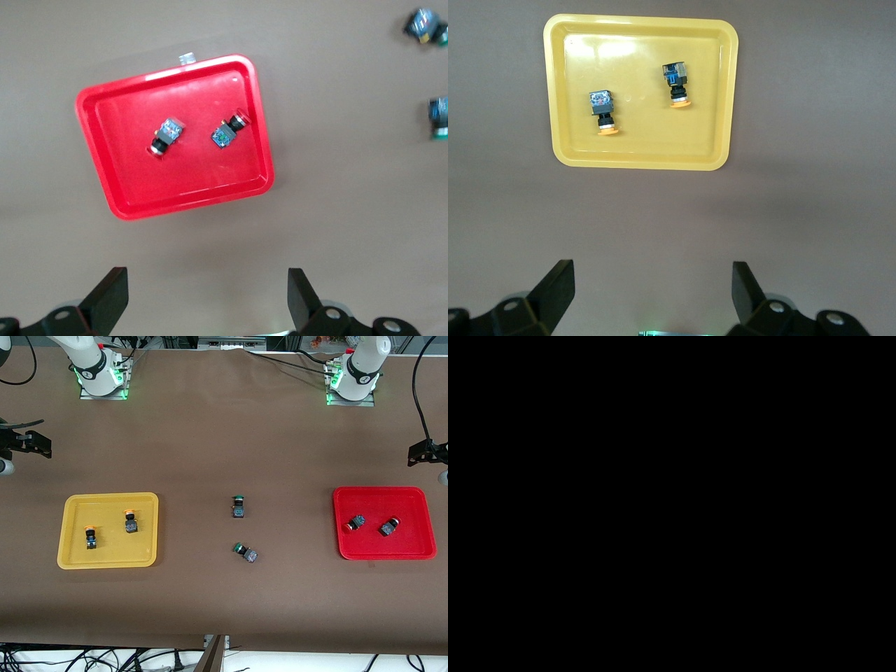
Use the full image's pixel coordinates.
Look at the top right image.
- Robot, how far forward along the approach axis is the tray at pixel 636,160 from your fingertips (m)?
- around 0.368m
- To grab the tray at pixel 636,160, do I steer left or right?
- left
